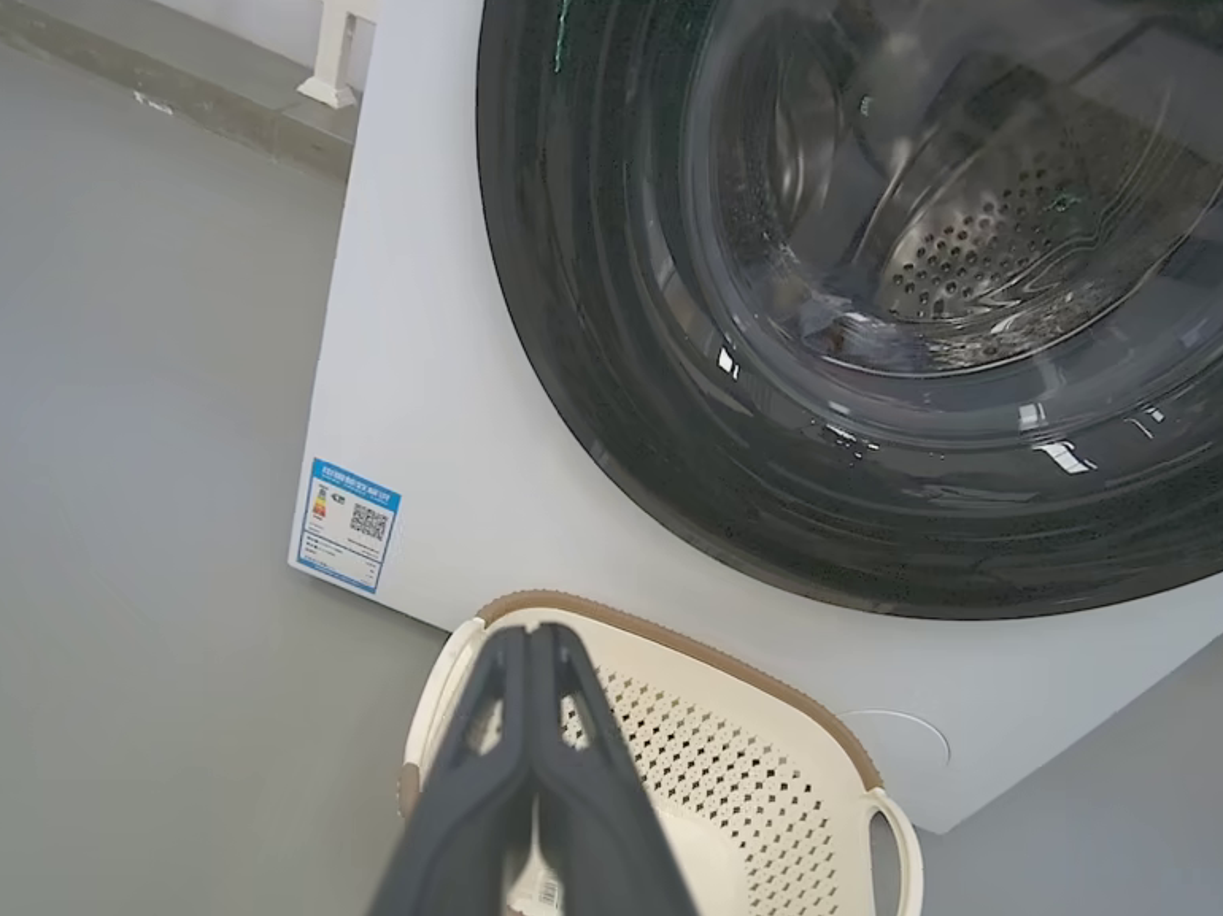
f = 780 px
Tell me how wide the blue label sticker is. 6.6 centimeters
